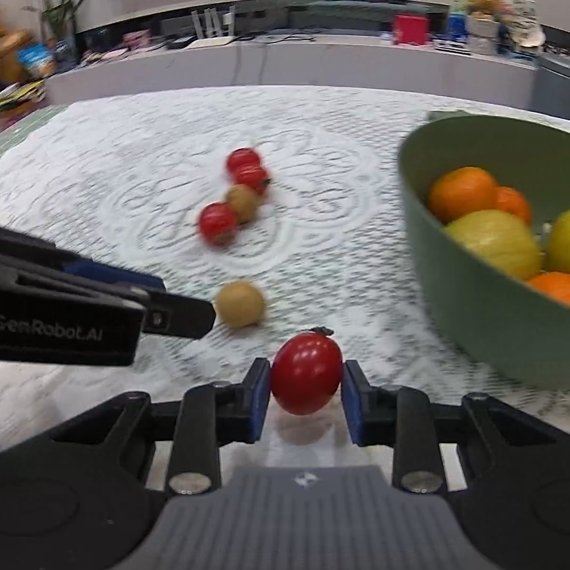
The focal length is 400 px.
If I'm facing the camera, should I look to my left or right of the cherry tomato located at [217, 219] to find the red tomato located at [308, 364]?
left
To guard the red tomato located at [308, 364] against a sideways collision with the cherry tomato located at [217, 219], on which side of the red tomato located at [308, 364] should a bumper go, left or right?
left
Taking image rows numbered from the top, is the row of the cherry tomato located at [217, 219] minus the row of the red tomato located at [308, 364] negative or positive?
negative
Would a gripper entering from the right border of the photo reach the green bowl located at [537, 340] sooner than one entering from the left border?
yes
If a point cloud filter discards everything beyond a cutoff distance, which of the red tomato located at [308, 364] or the cherry tomato located at [217, 219] could survive while the other is cut?
the red tomato
